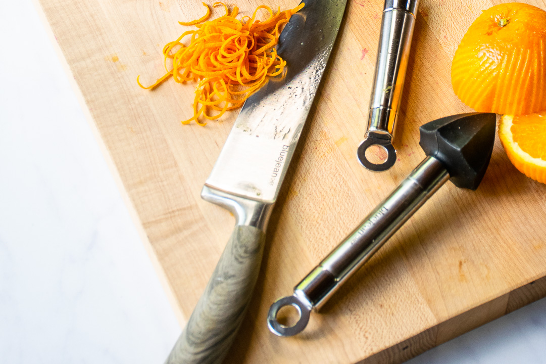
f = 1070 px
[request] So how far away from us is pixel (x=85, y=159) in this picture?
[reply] about 69 cm
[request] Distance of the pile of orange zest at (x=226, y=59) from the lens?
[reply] about 67 cm
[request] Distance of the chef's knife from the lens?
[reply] about 63 cm
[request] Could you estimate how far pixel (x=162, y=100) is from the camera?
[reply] about 67 cm
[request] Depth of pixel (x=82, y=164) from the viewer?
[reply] about 69 cm
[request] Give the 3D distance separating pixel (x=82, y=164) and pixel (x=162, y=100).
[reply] about 8 cm
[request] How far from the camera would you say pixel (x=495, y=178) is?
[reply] about 65 cm
